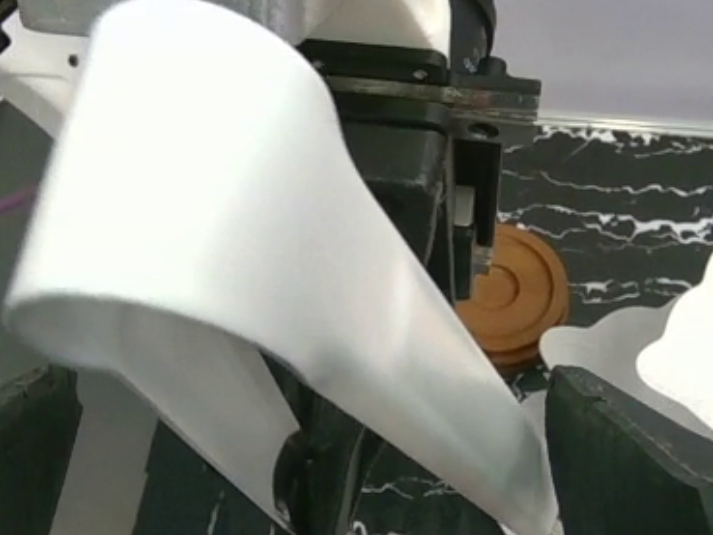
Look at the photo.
The z-distance from the camera to the spot at pixel (698, 323) is 34.4 cm.
The vector from the spot at pixel (536, 265) to the spot at pixel (675, 91) has a length of 25.0 cm.
The spot at pixel (536, 265) appears at a camera distance of 63.2 cm.
Out of the spot at pixel (607, 136) and the spot at pixel (708, 491), closest to the camera is the spot at pixel (708, 491).
The spot at pixel (675, 91) sits 75.5 cm from the camera.
The camera is separated from the spot at pixel (429, 124) by 15.6 cm.
The spot at pixel (381, 246) sits 7.8 cm from the camera.
